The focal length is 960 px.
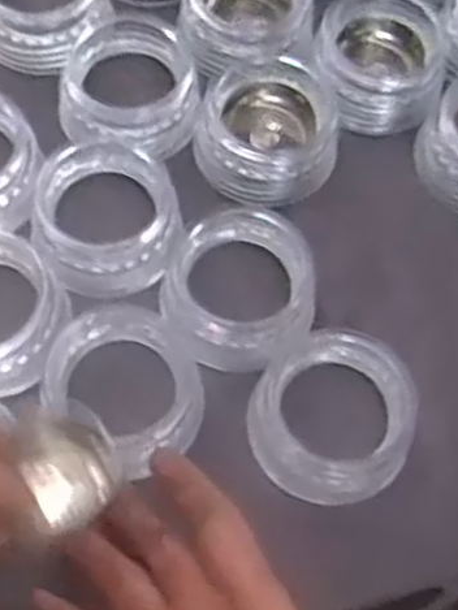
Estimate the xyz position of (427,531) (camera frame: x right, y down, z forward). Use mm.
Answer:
(78, 89, 378)

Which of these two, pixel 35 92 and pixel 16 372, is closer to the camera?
pixel 16 372

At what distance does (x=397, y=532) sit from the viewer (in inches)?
14.87

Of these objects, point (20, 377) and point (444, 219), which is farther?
point (444, 219)

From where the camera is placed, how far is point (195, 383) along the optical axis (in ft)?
1.276

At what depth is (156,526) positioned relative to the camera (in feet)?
1.153

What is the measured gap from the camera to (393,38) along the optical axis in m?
0.453

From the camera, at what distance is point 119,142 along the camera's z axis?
42.3 centimetres

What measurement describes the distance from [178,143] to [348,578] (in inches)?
8.06

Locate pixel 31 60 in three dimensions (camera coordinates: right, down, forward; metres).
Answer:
(-0.092, -0.114, 0.443)

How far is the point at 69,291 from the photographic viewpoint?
15.75 inches

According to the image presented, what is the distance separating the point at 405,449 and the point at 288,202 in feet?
0.403

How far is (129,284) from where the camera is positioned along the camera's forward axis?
403 mm

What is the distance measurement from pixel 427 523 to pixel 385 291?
0.101 meters

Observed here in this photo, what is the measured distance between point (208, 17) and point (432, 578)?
268 millimetres

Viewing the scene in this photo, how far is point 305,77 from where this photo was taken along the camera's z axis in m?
0.445

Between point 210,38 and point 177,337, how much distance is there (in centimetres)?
15.1

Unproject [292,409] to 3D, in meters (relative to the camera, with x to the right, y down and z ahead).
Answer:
(0.026, 0.043, 0.397)

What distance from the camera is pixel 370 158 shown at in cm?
44.8

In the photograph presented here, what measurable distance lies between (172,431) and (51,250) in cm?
9.2
